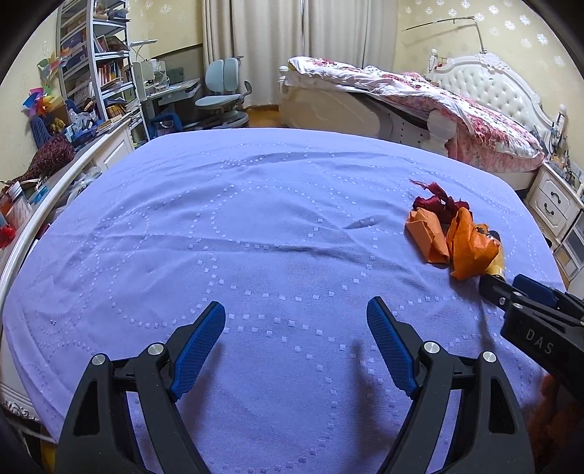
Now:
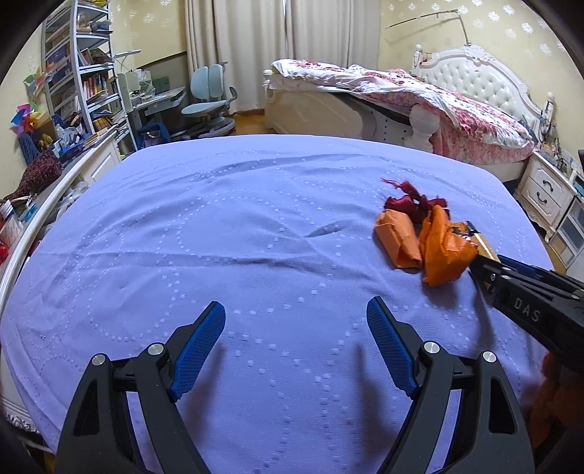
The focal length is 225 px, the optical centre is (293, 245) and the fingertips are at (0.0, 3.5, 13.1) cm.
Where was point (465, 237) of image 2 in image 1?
[488, 236]
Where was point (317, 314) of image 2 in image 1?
[360, 302]
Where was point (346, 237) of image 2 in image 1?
[381, 231]
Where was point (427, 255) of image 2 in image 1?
[455, 252]
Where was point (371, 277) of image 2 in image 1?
[406, 269]
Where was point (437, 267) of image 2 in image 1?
[464, 262]
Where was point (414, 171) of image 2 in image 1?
[437, 174]
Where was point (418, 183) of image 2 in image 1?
[444, 186]
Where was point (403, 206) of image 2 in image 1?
[432, 206]
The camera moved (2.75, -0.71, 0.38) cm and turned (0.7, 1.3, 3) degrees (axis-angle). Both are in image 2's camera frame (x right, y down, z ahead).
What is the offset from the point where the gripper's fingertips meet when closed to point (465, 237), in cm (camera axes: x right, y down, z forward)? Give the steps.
Same point in image 1: (488, 236)
Lens distortion: too large to triangulate
Depth ≈ 12.8 cm
Right of the camera ≈ 12.5 cm
Down from the camera ≈ -0.6 cm
Offset = (right, down, depth) - fingertips = (12.5, -0.6, 12.8) - (0.0, 3.5, 13.1) = (12.5, -4.1, -0.3) cm
Between the fingers? no
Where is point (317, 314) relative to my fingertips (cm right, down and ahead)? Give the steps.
Same point in image 1: (360, 302)
Lens distortion: small
Without the rotation = (360, 302) rotated by (-0.7, -1.3, -3) degrees = (358, 301)
Parallax in x = 358 - 317 = 41 px
Pixels from centre = 358 - 293 = 65 px
Depth = (focal length × move right - pixels from centre × move ahead) / parallax = (225 × 2.75 - 65 × 0.38) / 41 = (618.75 - 24.7) / 41 = 594.05 / 41 = 14.5 cm
Right of the camera ≈ 1.6 cm
Down from the camera ≈ 4.7 cm
Offset = (right, down, depth) - fingertips = (1.6, 4.7, 14.5) - (0.0, 3.5, 13.1) = (1.6, 1.2, 1.4) cm
Between the fingers? maybe
